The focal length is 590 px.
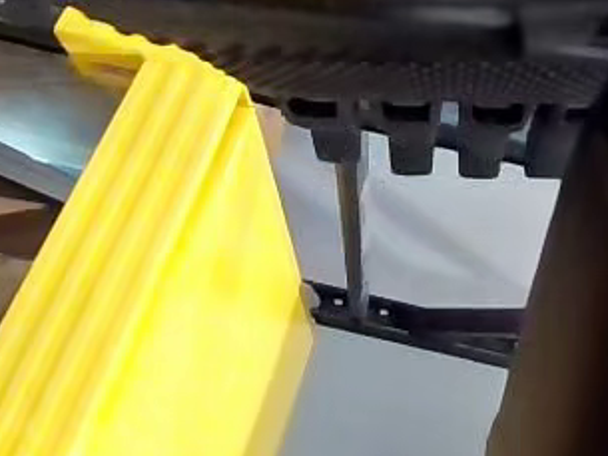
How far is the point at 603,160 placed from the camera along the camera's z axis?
0.050 metres

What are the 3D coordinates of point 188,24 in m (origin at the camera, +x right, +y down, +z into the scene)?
(-0.010, -0.019, 0.061)

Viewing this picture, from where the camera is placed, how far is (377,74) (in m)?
0.069

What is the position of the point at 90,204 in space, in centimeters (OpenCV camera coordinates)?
(-9.0, -0.9, 28.8)

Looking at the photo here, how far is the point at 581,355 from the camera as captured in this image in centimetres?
5.2

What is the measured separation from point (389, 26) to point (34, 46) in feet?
1.116

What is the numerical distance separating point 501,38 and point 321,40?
0.018 meters

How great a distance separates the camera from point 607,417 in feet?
0.161

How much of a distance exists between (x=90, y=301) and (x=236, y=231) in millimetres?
100

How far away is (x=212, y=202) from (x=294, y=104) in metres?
0.206

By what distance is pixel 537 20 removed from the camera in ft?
0.163

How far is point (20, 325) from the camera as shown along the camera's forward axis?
26.9 centimetres

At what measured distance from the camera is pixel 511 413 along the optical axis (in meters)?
0.067

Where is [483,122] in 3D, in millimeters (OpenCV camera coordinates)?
(27, -16, 88)

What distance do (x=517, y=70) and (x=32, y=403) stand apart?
0.802 feet

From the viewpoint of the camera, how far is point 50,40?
342 millimetres

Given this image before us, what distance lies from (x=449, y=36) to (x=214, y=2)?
0.021 meters

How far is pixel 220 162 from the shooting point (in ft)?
1.008
